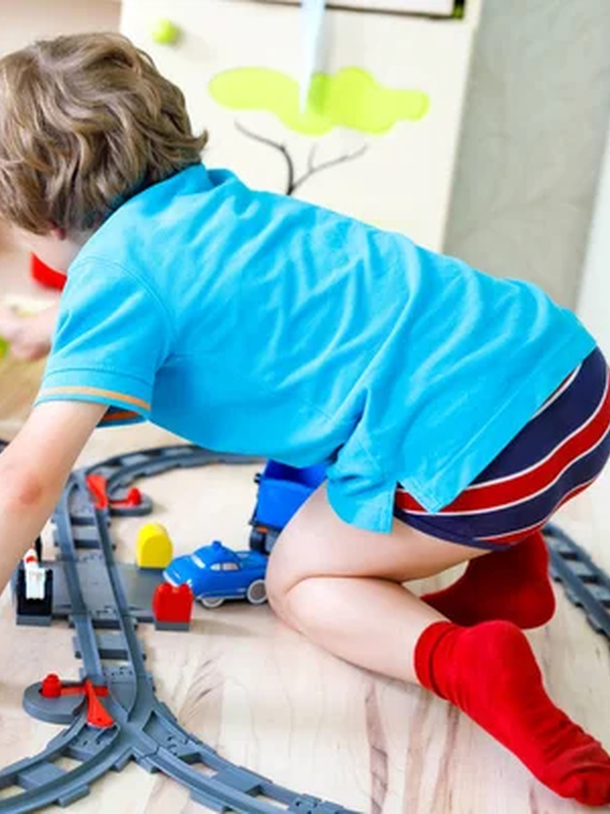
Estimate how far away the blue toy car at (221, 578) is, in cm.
128.0
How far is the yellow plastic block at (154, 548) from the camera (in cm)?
132.2
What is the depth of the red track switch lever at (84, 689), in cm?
108.8
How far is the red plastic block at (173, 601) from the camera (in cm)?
122.6
